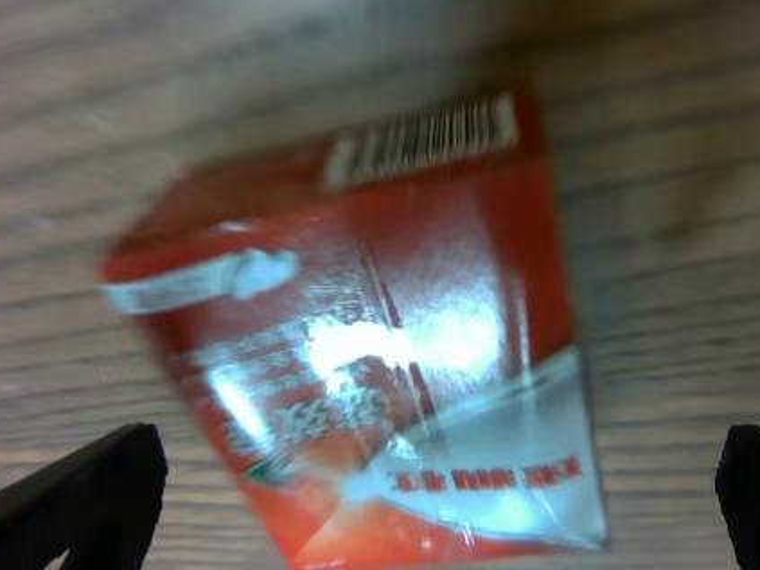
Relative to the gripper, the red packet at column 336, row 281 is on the left.
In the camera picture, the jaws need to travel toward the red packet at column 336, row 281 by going up.
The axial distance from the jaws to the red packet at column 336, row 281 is 0.6 cm.
